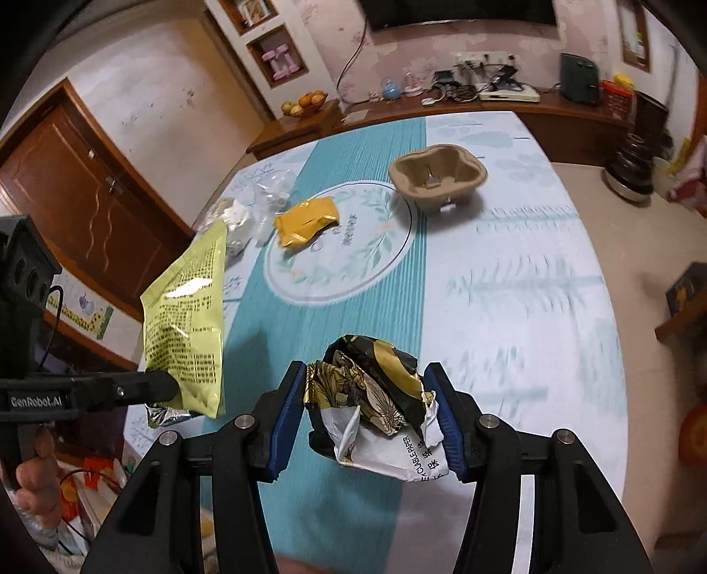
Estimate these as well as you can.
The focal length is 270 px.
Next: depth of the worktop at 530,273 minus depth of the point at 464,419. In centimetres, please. 15.9 centimetres
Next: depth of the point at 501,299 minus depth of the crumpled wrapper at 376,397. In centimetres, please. 13.6 centimetres
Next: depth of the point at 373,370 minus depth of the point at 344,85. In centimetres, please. -140.9 centimetres
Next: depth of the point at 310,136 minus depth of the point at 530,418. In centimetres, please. 120.6 centimetres
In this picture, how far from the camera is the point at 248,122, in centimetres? 267.5 centimetres
